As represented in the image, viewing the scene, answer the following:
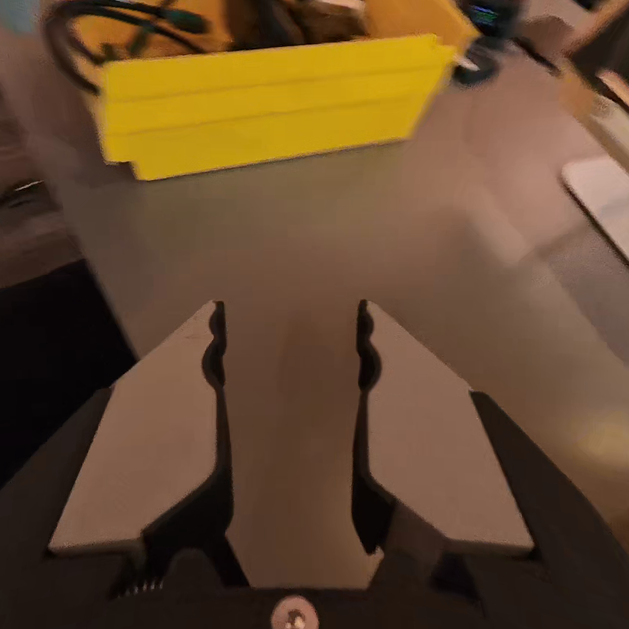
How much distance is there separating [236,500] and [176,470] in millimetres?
190

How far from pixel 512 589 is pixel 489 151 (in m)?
0.468

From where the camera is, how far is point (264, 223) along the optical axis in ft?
1.137

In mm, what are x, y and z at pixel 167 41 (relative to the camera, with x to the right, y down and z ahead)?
(-153, -276, 431)

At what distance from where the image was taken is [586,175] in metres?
0.452

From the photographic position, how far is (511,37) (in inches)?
22.20

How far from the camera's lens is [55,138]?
0.348 metres

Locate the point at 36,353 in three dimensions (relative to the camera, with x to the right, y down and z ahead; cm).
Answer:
(-30.3, 4.5, 42.4)

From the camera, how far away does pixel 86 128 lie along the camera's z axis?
0.359m

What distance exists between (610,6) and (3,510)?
0.493 meters

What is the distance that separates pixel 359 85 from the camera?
0.341 m

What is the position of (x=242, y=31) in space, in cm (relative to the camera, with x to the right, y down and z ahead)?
(-7.2, -26.8, 40.8)

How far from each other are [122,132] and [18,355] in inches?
10.91

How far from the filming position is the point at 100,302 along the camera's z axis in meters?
0.495

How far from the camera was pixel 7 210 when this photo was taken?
1.168 metres

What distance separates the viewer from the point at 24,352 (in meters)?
0.420

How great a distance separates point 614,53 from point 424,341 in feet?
0.900
